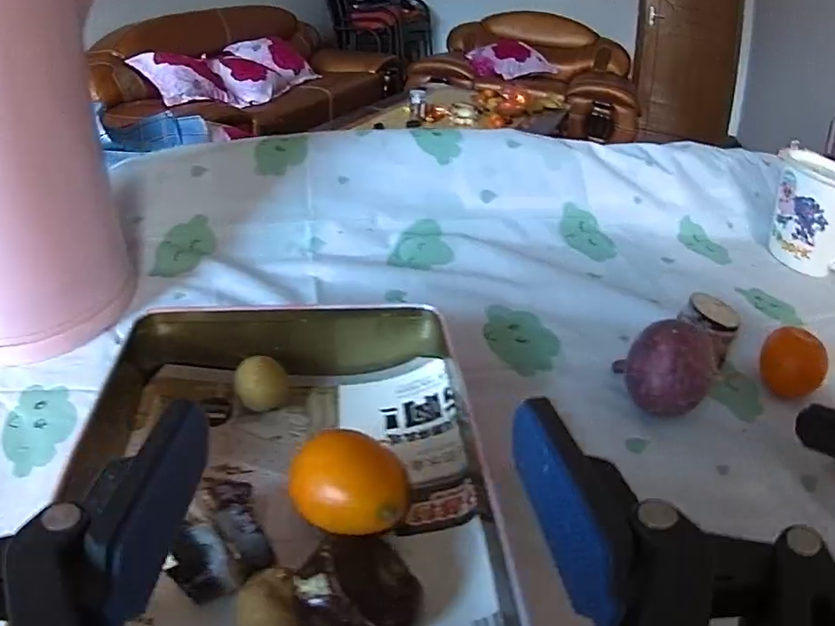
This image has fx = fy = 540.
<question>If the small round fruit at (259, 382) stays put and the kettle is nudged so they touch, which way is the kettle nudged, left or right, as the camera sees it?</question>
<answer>right</answer>
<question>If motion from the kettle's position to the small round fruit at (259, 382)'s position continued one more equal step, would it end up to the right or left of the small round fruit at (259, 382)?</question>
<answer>right</answer>
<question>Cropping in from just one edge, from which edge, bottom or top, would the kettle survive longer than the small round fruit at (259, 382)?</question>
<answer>bottom</answer>
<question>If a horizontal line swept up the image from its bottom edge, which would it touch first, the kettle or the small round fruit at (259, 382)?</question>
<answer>the small round fruit</answer>
